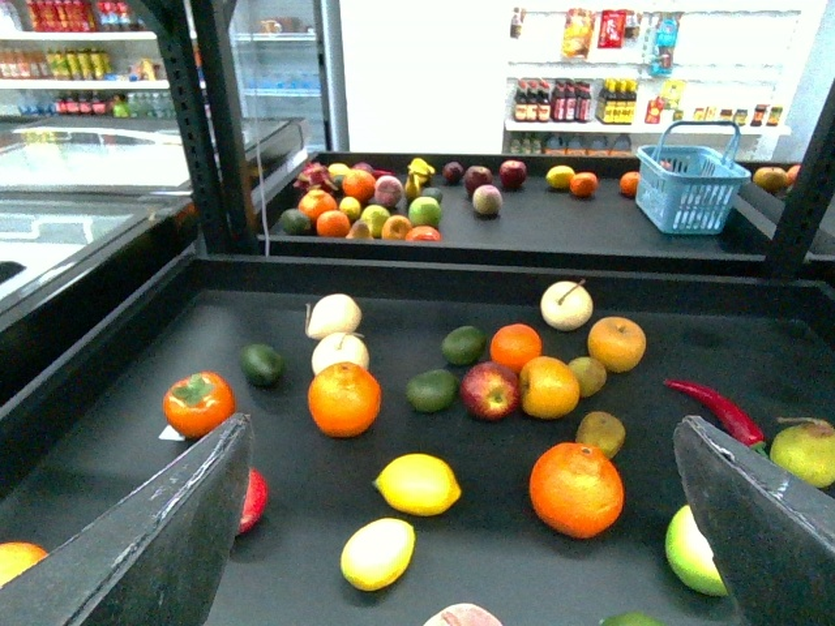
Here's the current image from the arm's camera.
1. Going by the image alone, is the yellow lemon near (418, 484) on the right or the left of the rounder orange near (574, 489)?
Left.
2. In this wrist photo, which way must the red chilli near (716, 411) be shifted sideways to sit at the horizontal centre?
Left.
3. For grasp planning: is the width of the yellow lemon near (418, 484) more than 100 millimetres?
No.
